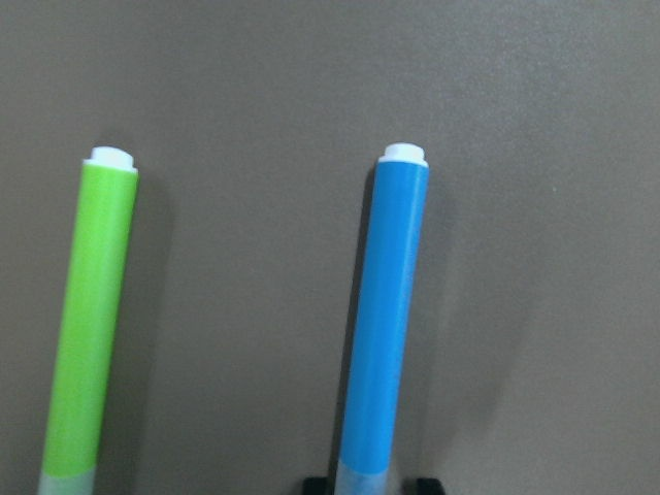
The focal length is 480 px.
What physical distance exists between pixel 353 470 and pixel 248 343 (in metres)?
0.05

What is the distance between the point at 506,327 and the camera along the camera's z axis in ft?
0.50

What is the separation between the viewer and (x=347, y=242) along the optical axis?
15.3cm

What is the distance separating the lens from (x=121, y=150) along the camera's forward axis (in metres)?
0.15

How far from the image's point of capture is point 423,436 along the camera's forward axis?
15.3cm

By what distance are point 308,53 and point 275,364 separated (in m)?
0.10

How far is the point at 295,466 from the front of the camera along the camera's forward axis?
6.02 inches

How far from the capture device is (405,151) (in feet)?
0.47

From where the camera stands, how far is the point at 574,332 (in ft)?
0.51

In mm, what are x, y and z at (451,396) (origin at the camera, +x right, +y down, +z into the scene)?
(39, 48, 153)

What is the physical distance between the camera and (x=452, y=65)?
6.04 inches

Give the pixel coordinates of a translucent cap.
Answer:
[361,483]

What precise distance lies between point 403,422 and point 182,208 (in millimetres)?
98

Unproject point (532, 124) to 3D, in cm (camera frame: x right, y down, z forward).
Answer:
(6.6, -4.0, 15.4)
